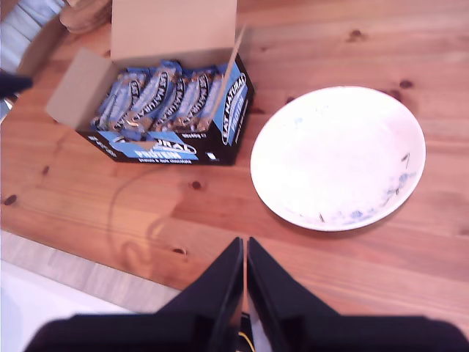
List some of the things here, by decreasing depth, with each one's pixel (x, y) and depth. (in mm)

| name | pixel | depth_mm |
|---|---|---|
| blue protein bar | [164, 122] | 480 |
| cardboard snack box | [200, 33] | 477 |
| blue protein bar | [202, 123] | 451 |
| white plate | [338, 158] | 409 |

